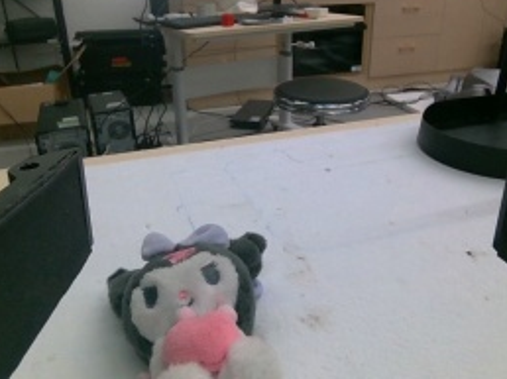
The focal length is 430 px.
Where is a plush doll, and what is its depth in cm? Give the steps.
Position in the image: (181, 299)
Endpoints: (119, 316), (254, 300)
Size in pixels = sqrt((254 - 119)^2 + (316 - 300)^2) = 136 px
Physical size ≈ 6.2 cm
Distance = focal length * physical size / size in pixels = 430 * 6.2 / 136 = 19.6 cm
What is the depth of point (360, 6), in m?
2.83
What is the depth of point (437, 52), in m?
3.07
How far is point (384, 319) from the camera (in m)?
0.23
